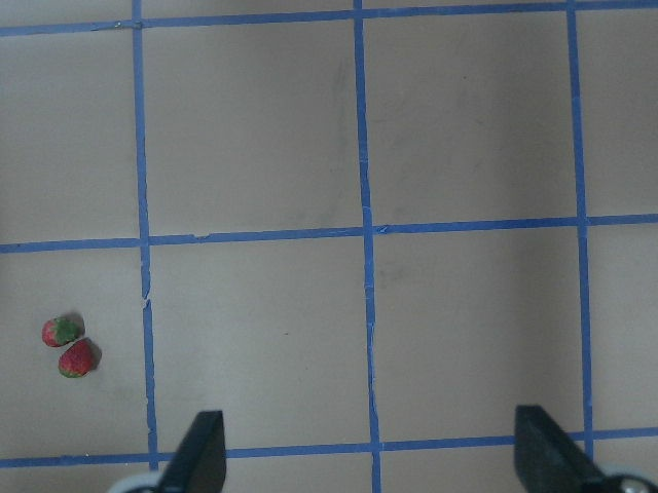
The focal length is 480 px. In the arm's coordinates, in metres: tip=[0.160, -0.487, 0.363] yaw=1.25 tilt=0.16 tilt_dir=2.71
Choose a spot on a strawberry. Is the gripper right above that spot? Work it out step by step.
Strawberry: at (60, 331)
Where the gripper would land: (340, 319)
Error right in the image: about -0.291 m
Error up in the image: about -0.004 m
Image right, in the arm's axes = (cos(yaw), sin(yaw)) = (cos(1.25), sin(1.25)) = (0.315, 0.949)
Image up, in the arm's axes = (-sin(yaw), cos(yaw)) = (-0.949, 0.315)
Move = error right * image right + error up * image up = -0.291 * (0.315, 0.949) + (-0.004) * (-0.949, 0.315) = (-0.088, -0.277) m
New position = tip + move = (0.160, -0.487) + (-0.088, -0.277) = (0.072, -0.764) m
Distance to move = sqrt((-0.088)^2 + (-0.277)^2) = 0.291 m
Lined up (within 0.02 m)? 0.291 >= 0.02, so no
